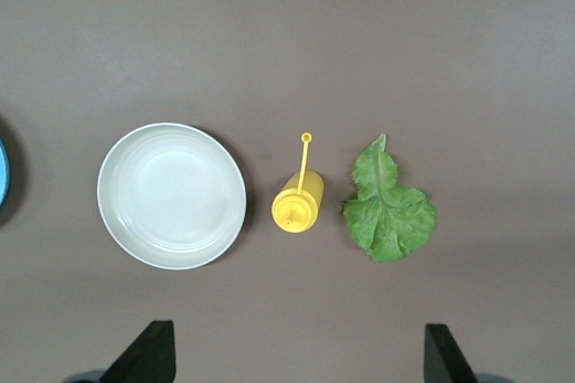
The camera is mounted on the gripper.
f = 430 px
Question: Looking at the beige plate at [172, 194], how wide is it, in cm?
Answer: 20.0 centimetres.

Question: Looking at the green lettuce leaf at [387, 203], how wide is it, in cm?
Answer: 9.4 centimetres.

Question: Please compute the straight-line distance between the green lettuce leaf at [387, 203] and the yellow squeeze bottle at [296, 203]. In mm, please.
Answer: 177 millimetres.

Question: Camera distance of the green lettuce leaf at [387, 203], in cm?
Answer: 56.8 centimetres.

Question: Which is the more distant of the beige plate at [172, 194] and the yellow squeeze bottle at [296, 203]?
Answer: The beige plate.

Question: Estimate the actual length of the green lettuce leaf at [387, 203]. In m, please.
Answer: 0.142 metres.

